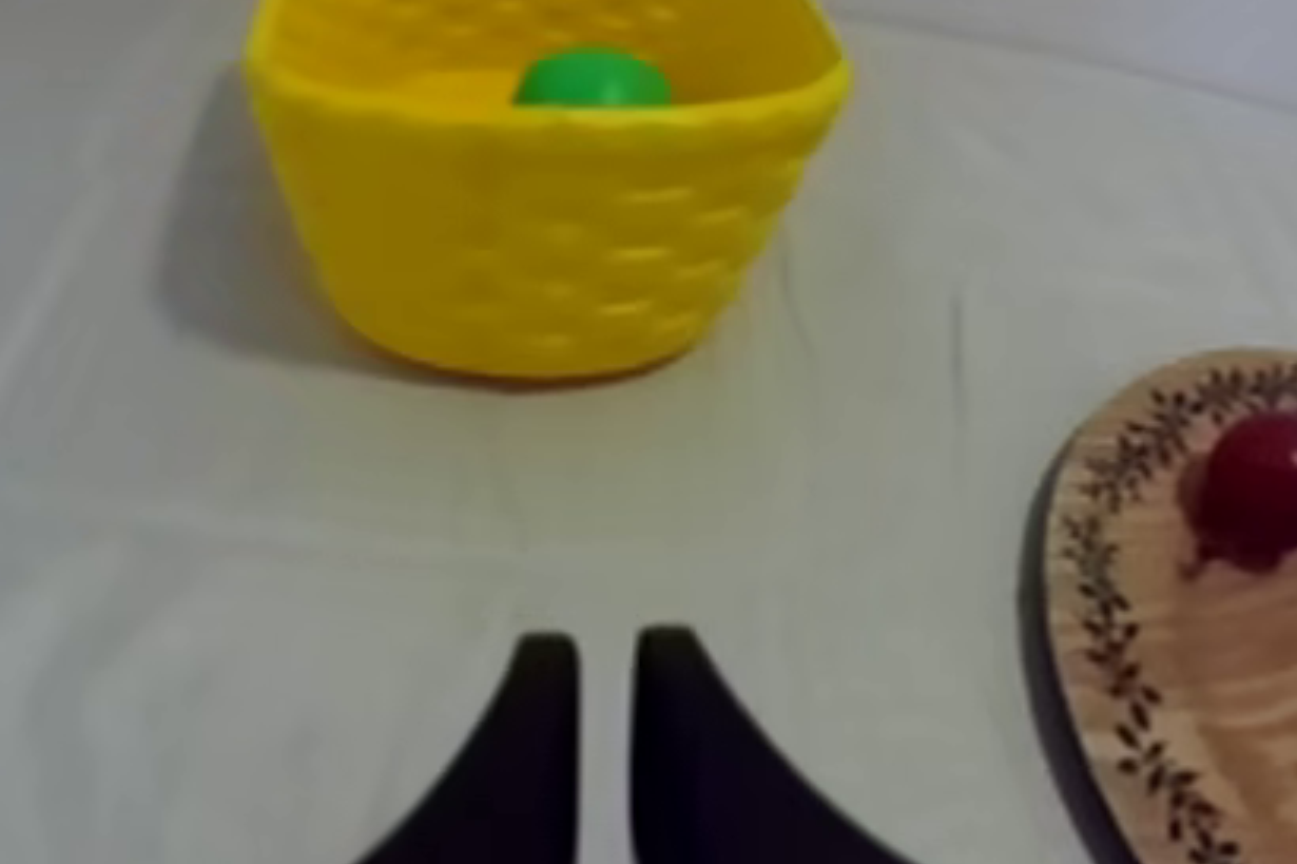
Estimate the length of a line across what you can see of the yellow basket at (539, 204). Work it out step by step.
Real size ~ 18.1 cm
Opposite edges: (254, 120), (836, 120)
Apparent size = 836 - 254 = 582 px
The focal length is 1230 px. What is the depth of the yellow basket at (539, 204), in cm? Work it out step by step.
Distance = focal length * real size / apparent size = 1230 * 18.1 / 582 = 38.3 cm
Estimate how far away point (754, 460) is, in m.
0.42
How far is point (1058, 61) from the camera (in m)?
0.70
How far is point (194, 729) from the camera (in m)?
0.33
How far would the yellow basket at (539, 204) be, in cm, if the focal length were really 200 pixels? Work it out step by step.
Distance = focal length * real size / apparent size = 200 * 18.1 / 582 = 6.2 cm
